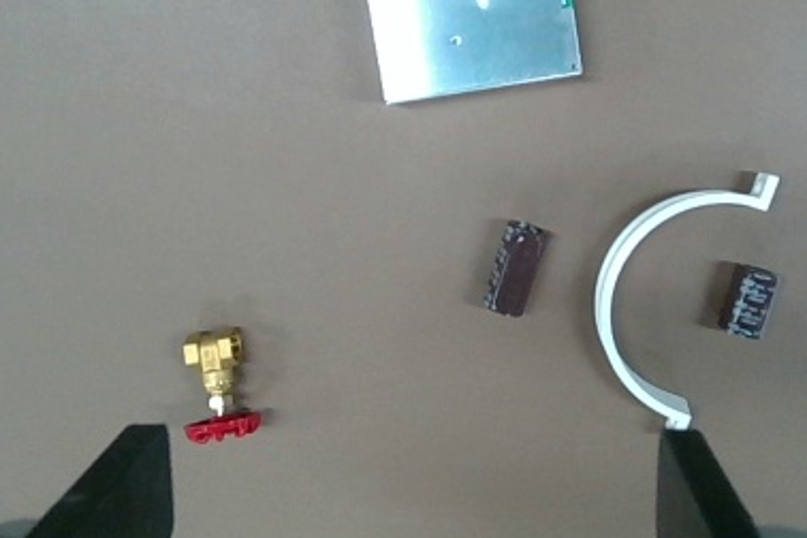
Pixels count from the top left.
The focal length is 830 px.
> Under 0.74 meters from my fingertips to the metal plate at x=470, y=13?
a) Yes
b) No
a
